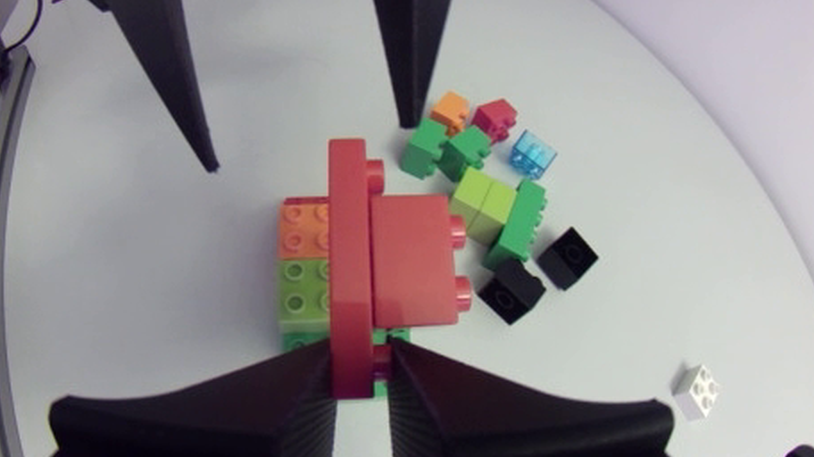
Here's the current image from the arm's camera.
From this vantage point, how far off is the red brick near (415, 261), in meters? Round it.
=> 0.12 m
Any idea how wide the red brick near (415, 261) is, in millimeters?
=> 23 mm
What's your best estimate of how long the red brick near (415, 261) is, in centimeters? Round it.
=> 4 cm
